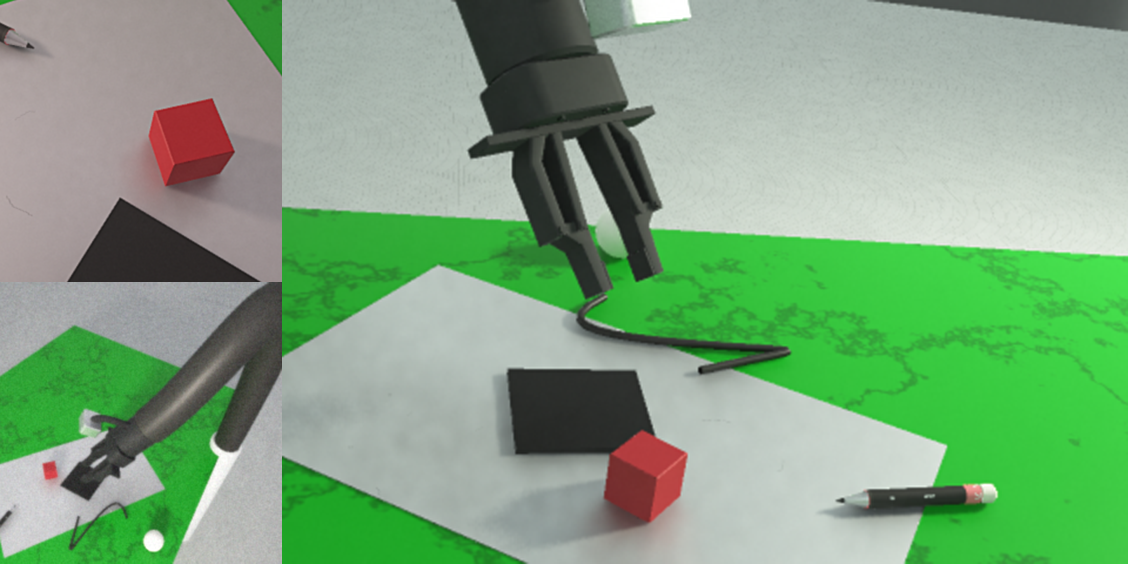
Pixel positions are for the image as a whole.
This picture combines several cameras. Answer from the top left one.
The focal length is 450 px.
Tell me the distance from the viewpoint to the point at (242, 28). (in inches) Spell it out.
Eleven inches.
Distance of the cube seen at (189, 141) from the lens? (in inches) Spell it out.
Nine inches.
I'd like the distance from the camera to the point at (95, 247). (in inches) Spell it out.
Nine inches.
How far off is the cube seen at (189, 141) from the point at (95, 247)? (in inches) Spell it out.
Three inches.
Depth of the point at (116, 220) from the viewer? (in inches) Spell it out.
Nine inches.
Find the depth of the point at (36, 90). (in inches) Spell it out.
Ten inches.
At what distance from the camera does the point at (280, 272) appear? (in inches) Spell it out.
Nine inches.
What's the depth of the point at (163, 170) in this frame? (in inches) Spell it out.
Nine inches.
